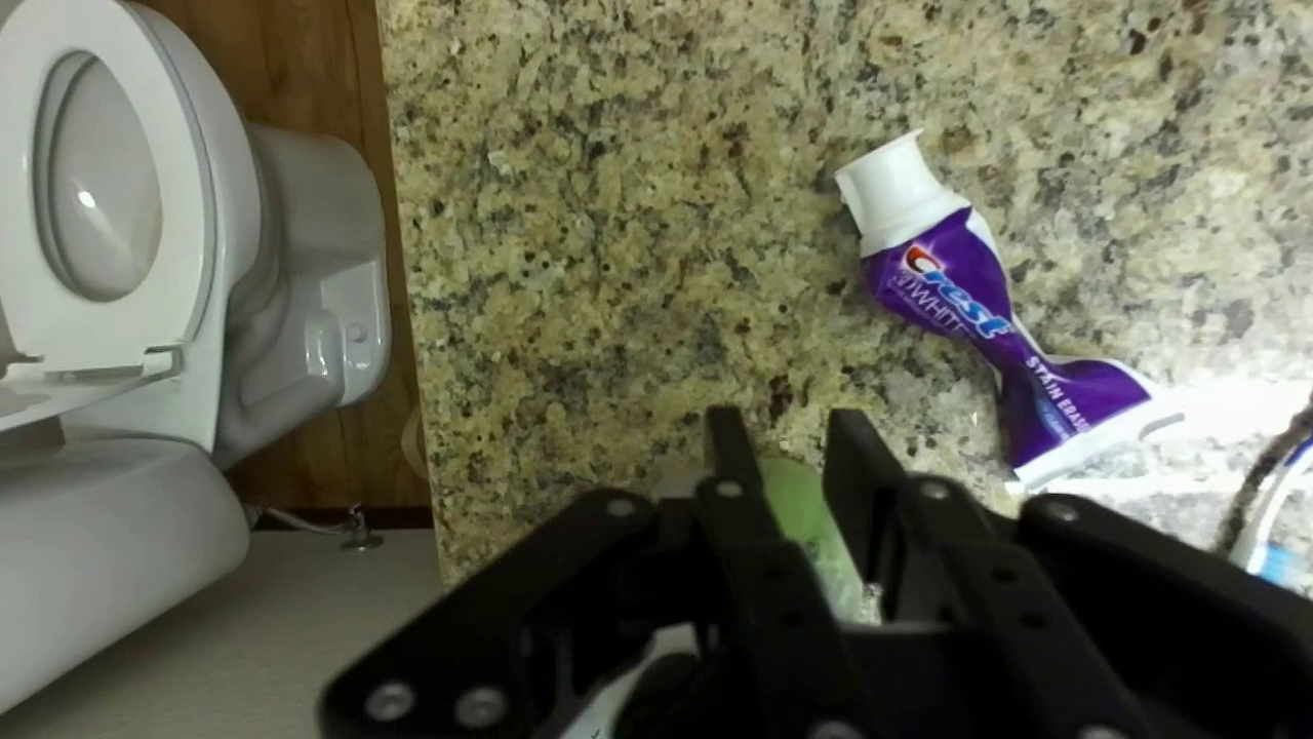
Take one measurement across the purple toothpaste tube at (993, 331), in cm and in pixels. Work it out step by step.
Actual span ≈ 12.5 cm
Edges: (838, 169), (1106, 450)
Apparent span = √((1106 − 838)² + (450 − 169)²) = 388 px
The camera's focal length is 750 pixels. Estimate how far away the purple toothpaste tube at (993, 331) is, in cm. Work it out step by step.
Depth = focal length × actual span ÷ apparent span = 750 × 12.5 ÷ 388 = 24.2 cm
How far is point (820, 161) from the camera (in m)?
0.28
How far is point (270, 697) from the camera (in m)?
0.70
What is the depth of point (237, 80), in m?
1.33
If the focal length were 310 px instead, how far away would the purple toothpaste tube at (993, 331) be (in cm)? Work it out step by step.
Depth = focal length × actual span ÷ apparent span = 310 × 12.5 ÷ 388 = 10.0 cm
